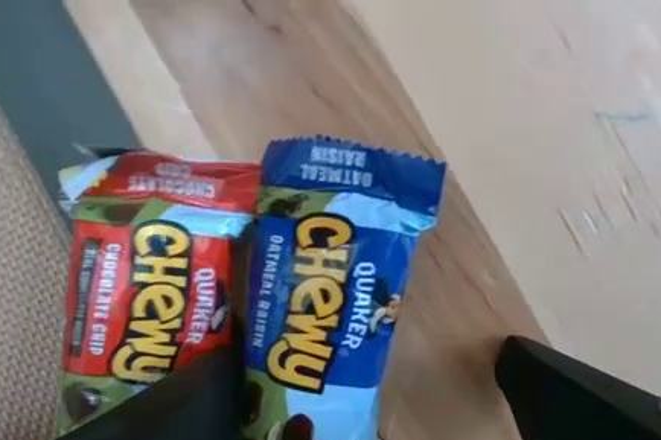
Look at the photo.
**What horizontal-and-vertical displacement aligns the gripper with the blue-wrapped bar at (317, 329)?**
Left: 0.5 in; up: 0.7 in.

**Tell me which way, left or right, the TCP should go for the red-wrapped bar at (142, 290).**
Left.

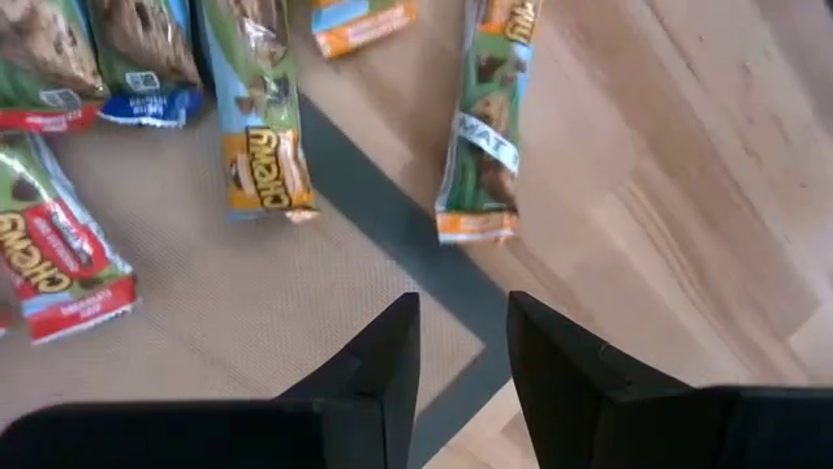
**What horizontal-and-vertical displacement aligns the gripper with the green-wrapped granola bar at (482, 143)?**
Right: 0.6 in; up: 1.1 in.

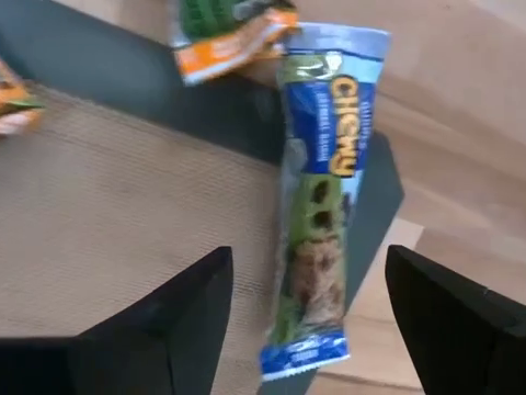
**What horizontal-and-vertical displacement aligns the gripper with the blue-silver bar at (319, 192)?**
Right: 0.2 in; up: 0.5 in.

